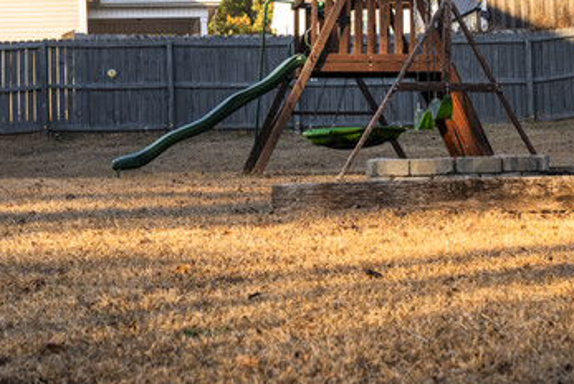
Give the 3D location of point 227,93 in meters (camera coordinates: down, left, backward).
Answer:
(-1.91, 1.15, -19.98)

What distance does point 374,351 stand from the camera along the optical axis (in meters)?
3.58

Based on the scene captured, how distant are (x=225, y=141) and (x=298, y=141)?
1337mm

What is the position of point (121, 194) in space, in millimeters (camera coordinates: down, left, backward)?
(20, 1477, -9287)

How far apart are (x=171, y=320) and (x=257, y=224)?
293 cm

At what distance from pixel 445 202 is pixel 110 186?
4283 mm

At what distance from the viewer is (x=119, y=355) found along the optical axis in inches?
143

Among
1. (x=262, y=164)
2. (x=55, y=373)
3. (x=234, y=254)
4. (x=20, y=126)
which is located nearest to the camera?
(x=55, y=373)

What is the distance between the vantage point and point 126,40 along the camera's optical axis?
1989cm

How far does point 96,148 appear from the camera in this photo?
722 inches

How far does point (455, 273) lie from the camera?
200 inches

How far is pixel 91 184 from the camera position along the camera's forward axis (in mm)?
10595

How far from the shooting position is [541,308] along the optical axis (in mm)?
4196

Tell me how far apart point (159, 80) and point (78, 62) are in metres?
1.57

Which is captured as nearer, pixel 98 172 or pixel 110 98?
pixel 98 172

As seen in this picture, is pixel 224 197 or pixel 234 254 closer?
pixel 234 254

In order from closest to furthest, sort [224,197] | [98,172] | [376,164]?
1. [376,164]
2. [224,197]
3. [98,172]

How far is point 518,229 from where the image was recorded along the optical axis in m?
6.52

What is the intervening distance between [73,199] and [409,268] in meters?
4.33

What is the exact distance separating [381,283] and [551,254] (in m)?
1.25

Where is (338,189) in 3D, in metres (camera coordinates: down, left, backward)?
(-0.02, -0.36, -7.32)

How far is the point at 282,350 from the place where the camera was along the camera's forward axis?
3.65 metres

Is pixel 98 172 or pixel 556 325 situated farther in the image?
pixel 98 172
